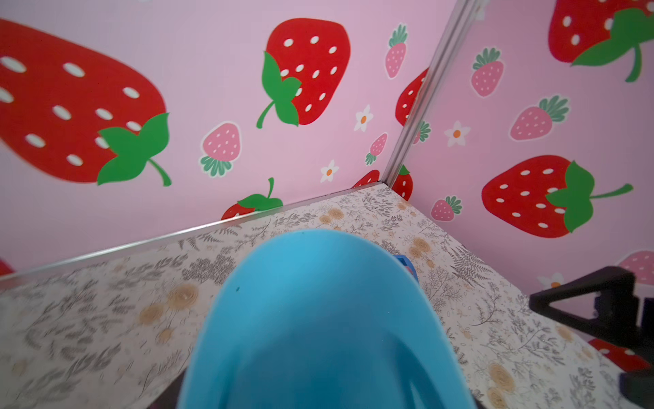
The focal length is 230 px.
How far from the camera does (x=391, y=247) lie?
0.498 metres

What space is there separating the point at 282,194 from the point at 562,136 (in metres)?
0.572

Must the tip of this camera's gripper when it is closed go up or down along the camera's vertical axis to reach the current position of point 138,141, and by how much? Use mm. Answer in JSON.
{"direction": "up", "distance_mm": 134}

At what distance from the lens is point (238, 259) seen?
0.398 m

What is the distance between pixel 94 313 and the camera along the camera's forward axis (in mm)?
292

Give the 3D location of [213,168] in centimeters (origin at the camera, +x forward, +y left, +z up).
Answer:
(38.3, 17.9, 6.4)

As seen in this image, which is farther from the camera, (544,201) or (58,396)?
(544,201)

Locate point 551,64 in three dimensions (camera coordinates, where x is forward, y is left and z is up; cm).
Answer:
(43.1, -43.6, 25.7)

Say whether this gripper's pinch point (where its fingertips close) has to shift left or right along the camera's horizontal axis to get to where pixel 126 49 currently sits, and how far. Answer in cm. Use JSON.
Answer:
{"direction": "left", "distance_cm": 20.6}

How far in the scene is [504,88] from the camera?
49.0 centimetres

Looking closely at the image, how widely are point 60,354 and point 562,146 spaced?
83.6 centimetres

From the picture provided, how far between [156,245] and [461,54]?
2.410 feet

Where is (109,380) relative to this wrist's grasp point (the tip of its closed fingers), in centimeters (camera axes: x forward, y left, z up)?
(15.5, 23.2, -12.5)

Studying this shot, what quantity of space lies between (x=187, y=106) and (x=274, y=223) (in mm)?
249

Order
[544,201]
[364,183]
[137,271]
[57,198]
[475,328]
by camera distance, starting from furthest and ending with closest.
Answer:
[364,183]
[544,201]
[475,328]
[137,271]
[57,198]

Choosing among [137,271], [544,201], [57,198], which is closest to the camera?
[57,198]

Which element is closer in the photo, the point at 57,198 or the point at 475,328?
the point at 57,198

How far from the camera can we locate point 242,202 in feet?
1.526

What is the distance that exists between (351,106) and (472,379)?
49.8 centimetres

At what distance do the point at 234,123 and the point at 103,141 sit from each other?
161 mm

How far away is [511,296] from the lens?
1.536ft

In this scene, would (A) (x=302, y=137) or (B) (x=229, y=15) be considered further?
(A) (x=302, y=137)

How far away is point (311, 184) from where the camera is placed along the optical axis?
1.857ft

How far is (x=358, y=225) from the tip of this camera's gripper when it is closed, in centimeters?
44.6

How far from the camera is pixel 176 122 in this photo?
0.311 m

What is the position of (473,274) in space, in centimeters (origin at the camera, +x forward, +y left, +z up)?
(49.3, -33.0, -13.0)

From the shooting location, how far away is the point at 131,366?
0.863ft
